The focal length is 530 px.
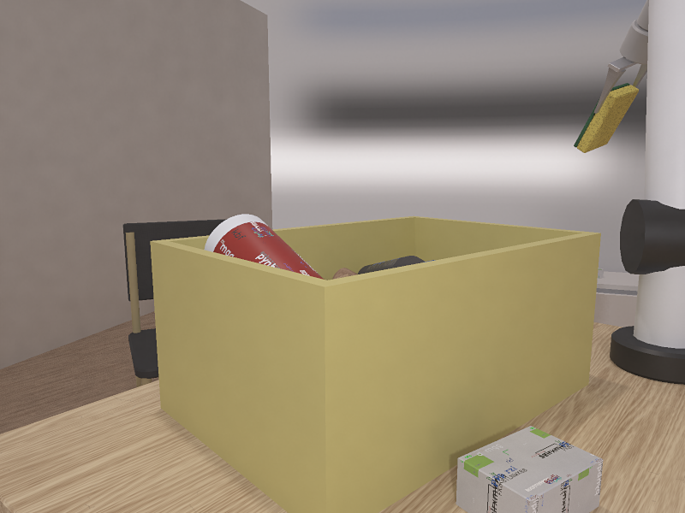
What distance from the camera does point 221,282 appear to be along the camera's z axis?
0.407 meters

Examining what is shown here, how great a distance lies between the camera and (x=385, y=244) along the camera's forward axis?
2.303 ft

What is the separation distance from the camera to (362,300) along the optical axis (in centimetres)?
33.5

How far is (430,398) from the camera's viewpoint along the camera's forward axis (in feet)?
1.298

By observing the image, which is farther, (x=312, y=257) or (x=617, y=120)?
(x=617, y=120)

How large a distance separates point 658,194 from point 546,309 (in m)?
0.228

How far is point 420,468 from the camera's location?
1.308 feet

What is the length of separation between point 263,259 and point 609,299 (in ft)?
4.307

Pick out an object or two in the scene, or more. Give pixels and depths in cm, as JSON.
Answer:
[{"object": "sponge", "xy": [606, 118], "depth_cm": 86.7}, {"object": "box", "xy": [529, 476], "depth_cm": 35.0}]

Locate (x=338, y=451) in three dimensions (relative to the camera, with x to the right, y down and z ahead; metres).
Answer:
(-0.002, 0.125, 0.337)

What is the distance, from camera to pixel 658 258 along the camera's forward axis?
0.585m

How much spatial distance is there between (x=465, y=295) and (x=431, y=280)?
4.6 centimetres

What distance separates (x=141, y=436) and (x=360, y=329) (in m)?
0.265

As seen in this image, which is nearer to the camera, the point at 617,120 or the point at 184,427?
the point at 184,427

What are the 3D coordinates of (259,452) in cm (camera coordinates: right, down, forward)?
(-6.2, 14.6, 39.3)

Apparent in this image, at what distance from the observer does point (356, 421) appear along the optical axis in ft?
1.132

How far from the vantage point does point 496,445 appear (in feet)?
1.277

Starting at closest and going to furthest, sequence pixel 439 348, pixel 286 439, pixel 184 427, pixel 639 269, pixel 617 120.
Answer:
pixel 286 439 < pixel 439 348 < pixel 184 427 < pixel 639 269 < pixel 617 120
